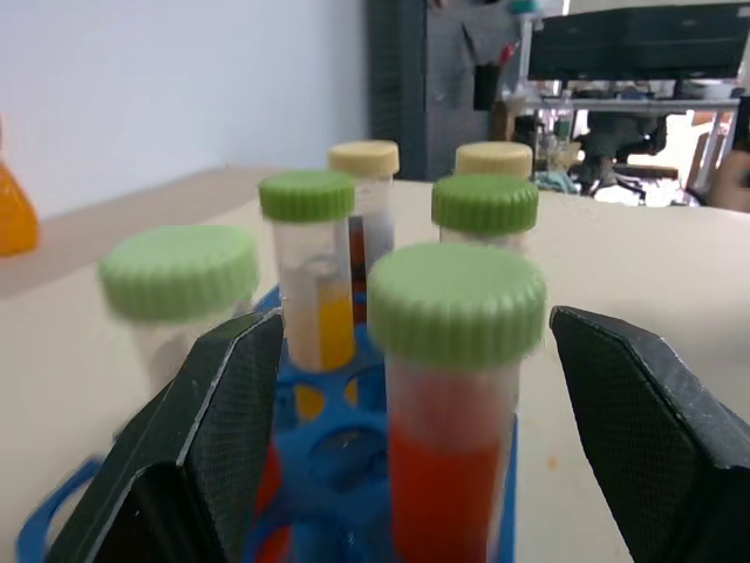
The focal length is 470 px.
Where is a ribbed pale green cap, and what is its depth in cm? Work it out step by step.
Pixel: (170, 275)
Opposite edges: (100, 277), (258, 270)
Apparent span = √((258 - 100)² + (277 - 270)²) = 158 px
Physical span ≈ 3.4 cm
Depth = focal length × physical span / apparent span = 470 × 3.4 / 158 = 10.1 cm
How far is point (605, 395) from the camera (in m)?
0.08
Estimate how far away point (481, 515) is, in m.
0.11
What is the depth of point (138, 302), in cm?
9.6
